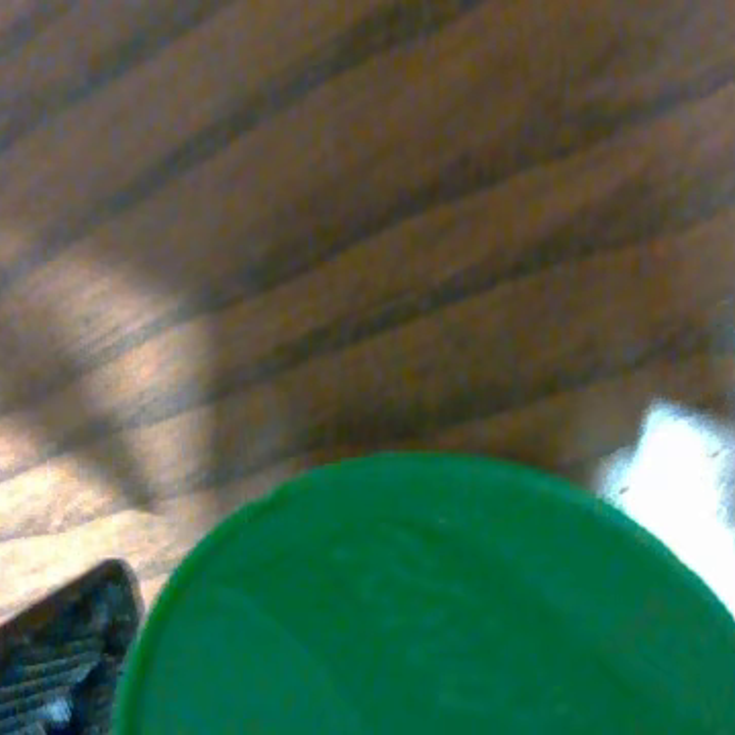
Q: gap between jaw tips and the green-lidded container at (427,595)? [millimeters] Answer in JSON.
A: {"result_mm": 26}
